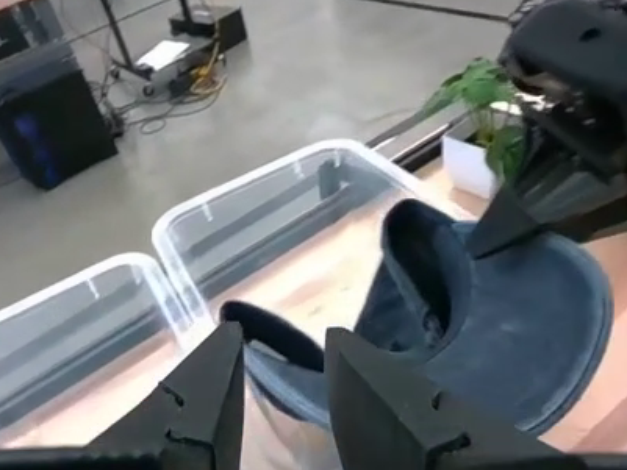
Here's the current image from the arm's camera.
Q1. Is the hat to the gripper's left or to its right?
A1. right

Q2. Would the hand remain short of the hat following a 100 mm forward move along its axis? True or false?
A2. true

